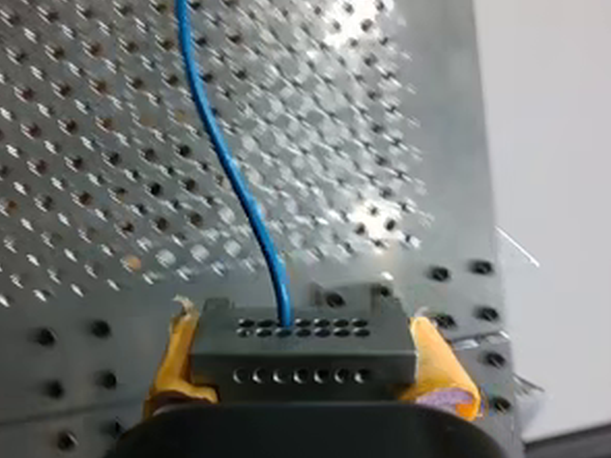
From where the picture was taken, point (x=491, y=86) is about 412 mm away.
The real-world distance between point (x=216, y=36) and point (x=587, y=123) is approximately 252 mm.
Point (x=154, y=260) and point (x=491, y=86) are 242 mm apart.
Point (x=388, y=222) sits 392 mm from the camera.
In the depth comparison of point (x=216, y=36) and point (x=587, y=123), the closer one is point (x=216, y=36).
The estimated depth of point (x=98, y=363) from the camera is 359 mm.
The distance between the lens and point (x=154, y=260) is 363 mm.
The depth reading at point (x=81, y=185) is 353 mm.
